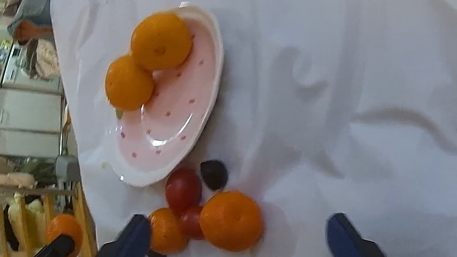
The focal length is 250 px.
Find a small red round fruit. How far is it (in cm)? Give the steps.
Position in the image: (184, 184)
Endpoints: (172, 172), (192, 206)
Span in the image = sqrt((192 - 172)**2 + (206 - 172)**2) = 39 px
Real span ~ 3.3 cm
Depth = focal length * real span / span in the image = 250 * 3.3 / 39 = 21.2 cm
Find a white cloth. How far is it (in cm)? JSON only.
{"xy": [387, 12], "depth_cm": 12.3}
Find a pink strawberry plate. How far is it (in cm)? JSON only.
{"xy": [150, 140], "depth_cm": 26.8}
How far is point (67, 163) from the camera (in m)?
1.580
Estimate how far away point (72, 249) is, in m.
0.172
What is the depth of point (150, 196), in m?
0.253
